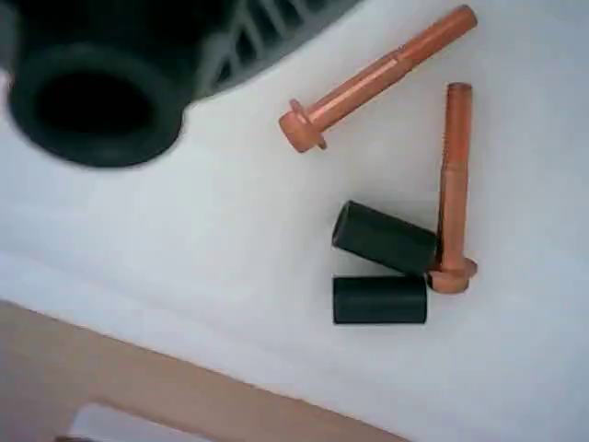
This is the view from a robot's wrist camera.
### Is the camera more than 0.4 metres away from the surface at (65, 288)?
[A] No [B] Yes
A

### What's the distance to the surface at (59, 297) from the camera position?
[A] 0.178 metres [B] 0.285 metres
B

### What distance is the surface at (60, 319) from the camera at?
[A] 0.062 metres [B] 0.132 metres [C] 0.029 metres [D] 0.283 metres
D

